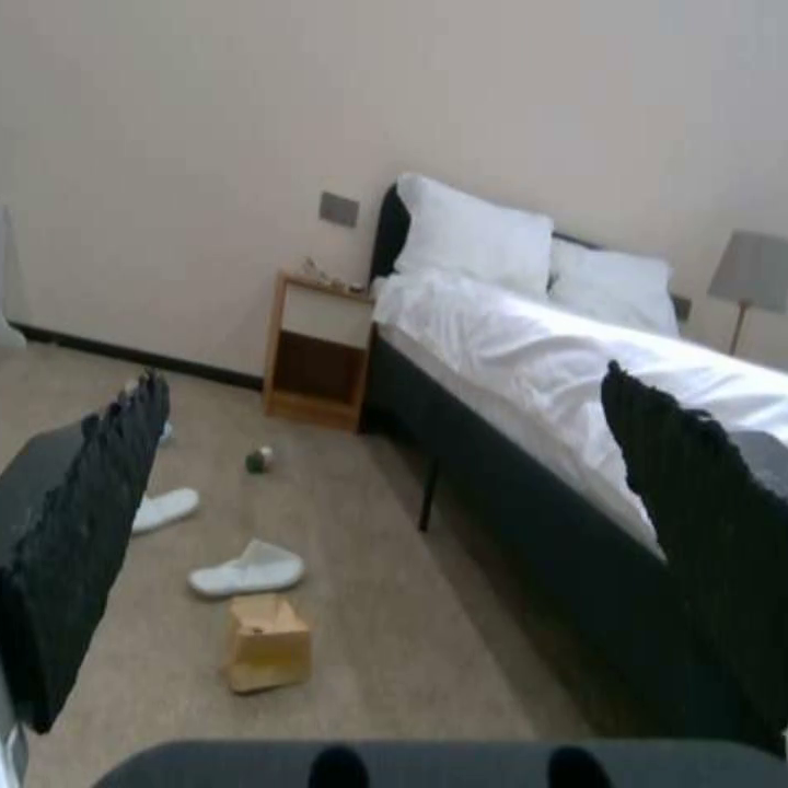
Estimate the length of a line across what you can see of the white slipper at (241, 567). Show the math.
True size: about 24.3 cm
Opposite edges: (191, 573), (302, 561)
Size in the image = sqrt((302 - 191)^2 + (573 - 561)^2) = 112 px
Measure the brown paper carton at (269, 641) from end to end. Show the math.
True size: about 13.8 cm
Opposite edges: (229, 644), (310, 640)
Size in the image = sqrt((310 - 229)^2 + (644 - 640)^2) = 81 px
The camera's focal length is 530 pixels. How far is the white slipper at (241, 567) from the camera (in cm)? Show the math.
Distance = focal length * true size / size in the image = 530 * 24.3 / 112 = 115.0 cm
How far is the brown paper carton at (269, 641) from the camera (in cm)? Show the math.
Distance = focal length * true size / size in the image = 530 * 13.8 / 81 = 90.3 cm
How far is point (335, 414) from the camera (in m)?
2.285
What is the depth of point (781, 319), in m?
3.039
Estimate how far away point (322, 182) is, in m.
2.416
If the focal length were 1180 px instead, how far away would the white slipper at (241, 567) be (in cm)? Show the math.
Distance = focal length * true size / size in the image = 1180 * 24.3 / 112 = 256.0 cm
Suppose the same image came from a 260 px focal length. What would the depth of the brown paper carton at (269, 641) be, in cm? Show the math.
Distance = focal length * true size / size in the image = 260 * 13.8 / 81 = 44.3 cm
